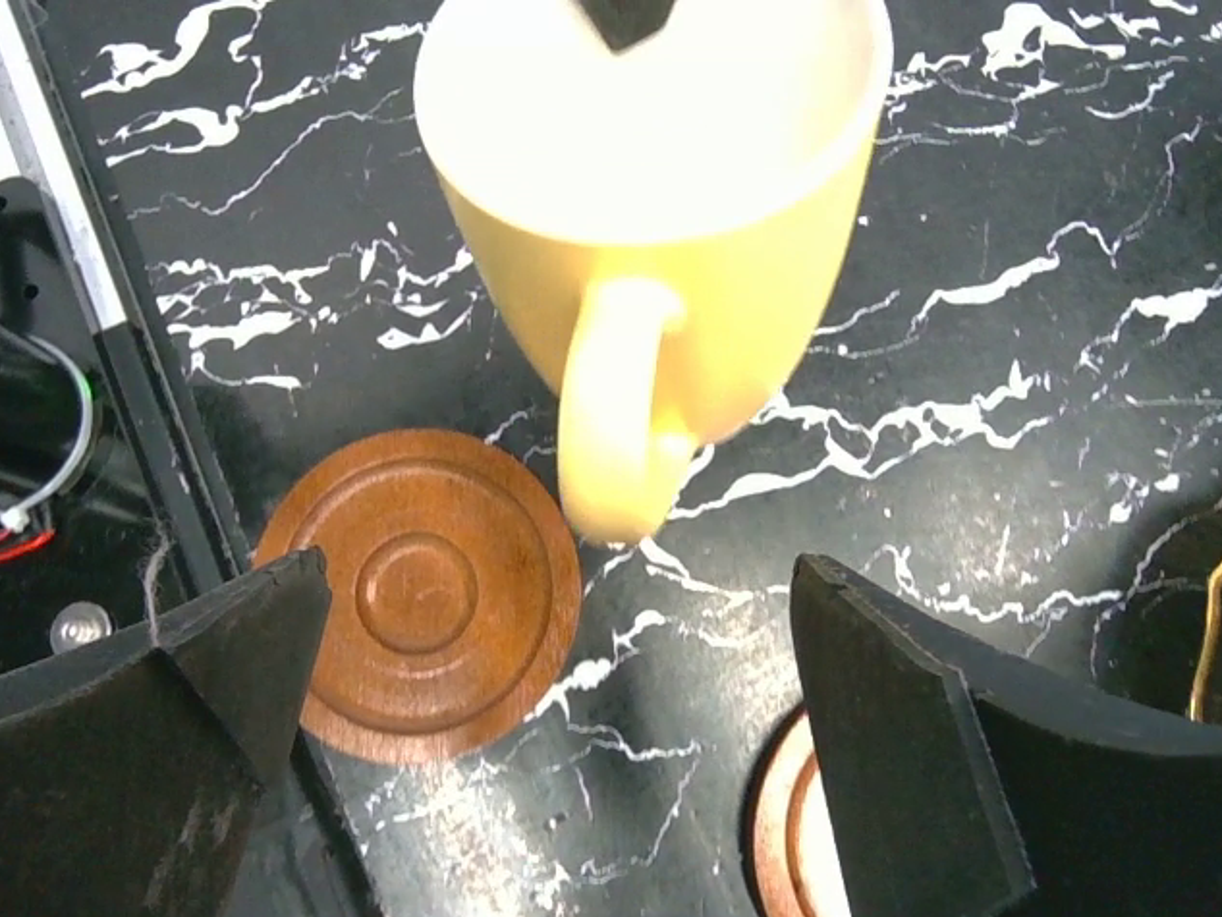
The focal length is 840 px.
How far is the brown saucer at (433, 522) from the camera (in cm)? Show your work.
True size ≈ 10.8 cm
Opposite edges: (381, 434), (470, 750)
Size in the image = √((470 - 381)² + (750 - 434)²) = 328 px
Distance = focal length · true size / size in the image = 840 · 10.8 / 328 = 27.7 cm
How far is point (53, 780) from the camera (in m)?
0.072
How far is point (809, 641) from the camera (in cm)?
13.2
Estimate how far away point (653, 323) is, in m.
0.129
